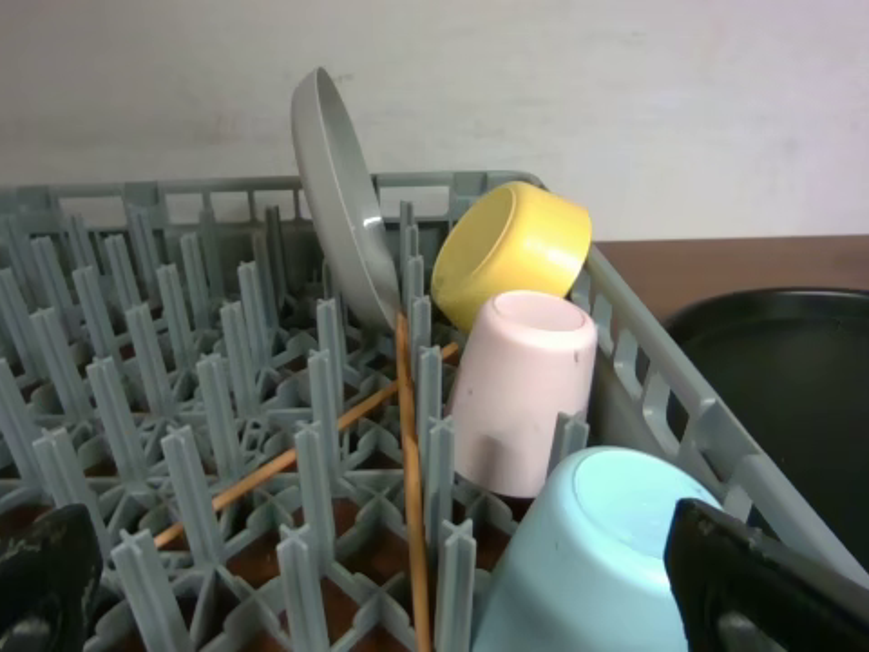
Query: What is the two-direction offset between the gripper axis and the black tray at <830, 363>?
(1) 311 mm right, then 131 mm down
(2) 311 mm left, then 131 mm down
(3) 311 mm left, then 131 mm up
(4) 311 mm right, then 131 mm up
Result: 1
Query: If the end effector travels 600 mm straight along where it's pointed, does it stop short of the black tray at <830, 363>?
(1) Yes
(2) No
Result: 2
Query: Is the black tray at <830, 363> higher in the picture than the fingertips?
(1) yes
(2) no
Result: 1
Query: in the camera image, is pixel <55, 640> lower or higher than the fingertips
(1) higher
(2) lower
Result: 2
